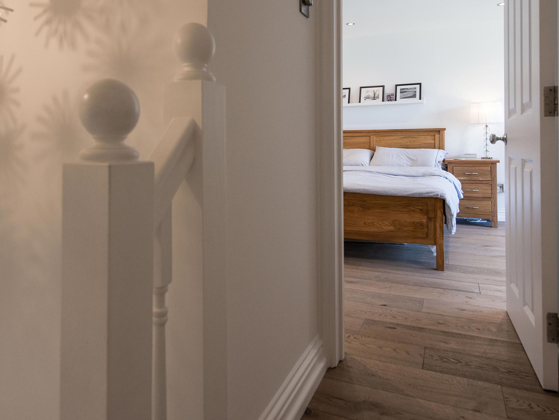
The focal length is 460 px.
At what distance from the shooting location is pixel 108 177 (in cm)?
56

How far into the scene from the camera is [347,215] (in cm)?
349

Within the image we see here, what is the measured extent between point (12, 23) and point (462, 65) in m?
5.27

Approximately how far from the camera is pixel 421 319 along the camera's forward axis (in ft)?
7.46

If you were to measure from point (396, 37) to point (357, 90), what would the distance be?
30.0 inches

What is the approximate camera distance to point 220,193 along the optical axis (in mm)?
891

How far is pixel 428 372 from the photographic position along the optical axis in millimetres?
1731

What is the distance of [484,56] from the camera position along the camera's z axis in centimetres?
532

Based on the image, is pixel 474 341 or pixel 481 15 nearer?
pixel 474 341

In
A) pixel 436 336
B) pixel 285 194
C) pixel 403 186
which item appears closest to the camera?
pixel 285 194

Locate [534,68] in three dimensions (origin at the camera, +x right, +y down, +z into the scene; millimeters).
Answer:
(868, -480, 1607)

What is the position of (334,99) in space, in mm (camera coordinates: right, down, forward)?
(200, -405, 1706)

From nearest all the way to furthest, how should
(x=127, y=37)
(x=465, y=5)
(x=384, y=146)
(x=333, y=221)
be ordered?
(x=127, y=37) < (x=333, y=221) < (x=465, y=5) < (x=384, y=146)

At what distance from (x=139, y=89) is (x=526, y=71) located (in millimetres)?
1461

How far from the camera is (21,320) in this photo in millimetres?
1167

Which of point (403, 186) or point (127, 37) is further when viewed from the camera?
point (403, 186)

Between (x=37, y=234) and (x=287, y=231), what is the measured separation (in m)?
0.68

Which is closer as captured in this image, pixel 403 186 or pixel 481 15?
pixel 403 186

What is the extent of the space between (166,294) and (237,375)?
290mm

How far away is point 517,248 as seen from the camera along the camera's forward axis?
2.00 metres

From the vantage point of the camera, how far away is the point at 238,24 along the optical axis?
103cm

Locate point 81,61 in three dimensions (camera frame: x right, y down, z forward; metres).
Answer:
(-0.45, -0.34, 1.04)

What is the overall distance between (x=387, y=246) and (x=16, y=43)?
3297mm
